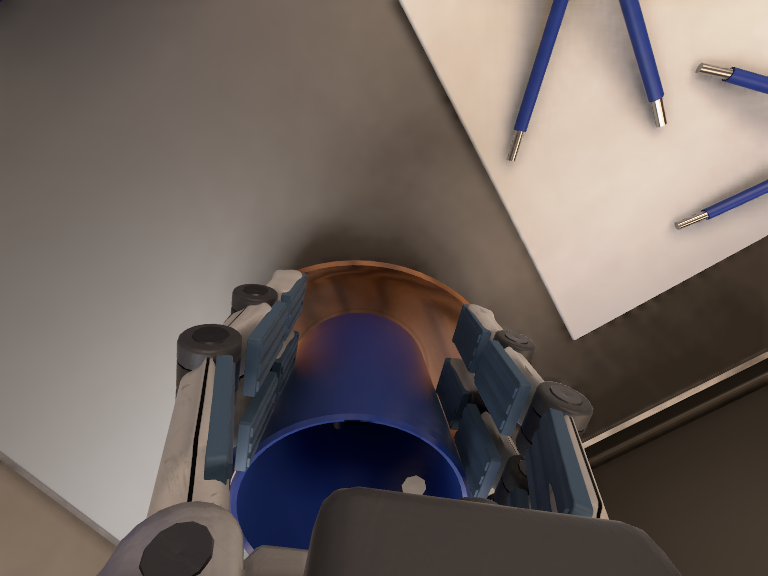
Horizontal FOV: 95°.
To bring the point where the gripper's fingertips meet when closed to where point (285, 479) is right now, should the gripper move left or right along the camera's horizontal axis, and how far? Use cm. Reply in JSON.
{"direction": "left", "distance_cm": 4.4}

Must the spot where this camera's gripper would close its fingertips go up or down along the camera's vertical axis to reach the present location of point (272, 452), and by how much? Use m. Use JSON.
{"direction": "down", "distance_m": 0.049}

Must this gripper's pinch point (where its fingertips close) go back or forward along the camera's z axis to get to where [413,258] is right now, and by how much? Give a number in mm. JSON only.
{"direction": "forward", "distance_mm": 106}

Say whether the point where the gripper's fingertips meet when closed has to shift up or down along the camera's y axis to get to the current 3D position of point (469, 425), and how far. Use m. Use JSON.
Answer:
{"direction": "down", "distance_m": 0.023}

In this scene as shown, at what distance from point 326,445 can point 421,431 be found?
10.7 centimetres

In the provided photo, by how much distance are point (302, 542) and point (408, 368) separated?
0.285 ft

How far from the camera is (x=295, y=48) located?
0.21m

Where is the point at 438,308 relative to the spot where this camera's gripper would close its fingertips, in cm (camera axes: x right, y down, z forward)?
(4.1, -1.4, 9.6)

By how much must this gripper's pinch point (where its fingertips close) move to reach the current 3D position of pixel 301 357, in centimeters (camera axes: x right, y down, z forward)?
(-3.6, 0.5, 2.1)

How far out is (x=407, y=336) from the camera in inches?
7.75

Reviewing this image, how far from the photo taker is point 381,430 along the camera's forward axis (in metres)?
0.22

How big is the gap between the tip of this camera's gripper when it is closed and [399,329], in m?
0.05

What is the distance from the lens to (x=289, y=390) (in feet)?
0.46

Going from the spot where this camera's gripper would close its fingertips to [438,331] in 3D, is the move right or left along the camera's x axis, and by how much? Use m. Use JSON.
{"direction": "right", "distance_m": 0.043}

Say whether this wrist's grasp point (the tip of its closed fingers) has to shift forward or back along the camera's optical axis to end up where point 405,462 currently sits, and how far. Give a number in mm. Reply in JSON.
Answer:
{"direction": "forward", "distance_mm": 40}

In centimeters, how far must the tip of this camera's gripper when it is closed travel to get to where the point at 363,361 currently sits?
0.6

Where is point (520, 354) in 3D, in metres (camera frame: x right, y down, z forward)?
(0.048, 0.023, 0.123)

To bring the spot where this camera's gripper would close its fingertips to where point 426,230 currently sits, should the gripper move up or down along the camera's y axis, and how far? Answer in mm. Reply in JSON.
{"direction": "up", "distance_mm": 68}

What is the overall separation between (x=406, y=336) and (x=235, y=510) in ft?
0.36

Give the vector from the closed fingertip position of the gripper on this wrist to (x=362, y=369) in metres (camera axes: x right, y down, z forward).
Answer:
(-0.006, 0.005, -0.006)
